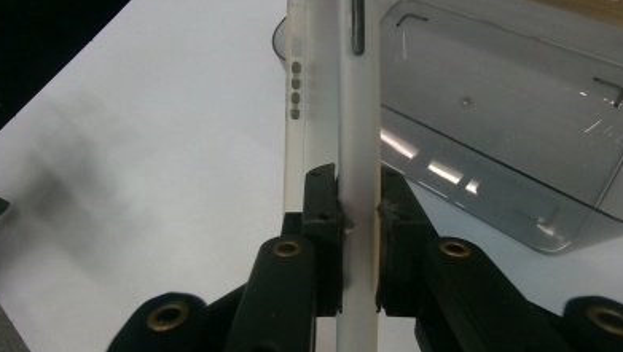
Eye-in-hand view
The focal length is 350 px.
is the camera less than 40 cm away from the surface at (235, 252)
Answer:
yes
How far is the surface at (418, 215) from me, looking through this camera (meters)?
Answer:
0.077 m, roughly.
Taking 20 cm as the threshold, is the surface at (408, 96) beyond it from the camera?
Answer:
yes
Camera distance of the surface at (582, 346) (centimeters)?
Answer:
Looks like 5.2 cm.
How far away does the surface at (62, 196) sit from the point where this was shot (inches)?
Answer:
About 13.8 in from the camera.
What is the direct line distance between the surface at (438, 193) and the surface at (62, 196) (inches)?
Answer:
approx 14.1 in
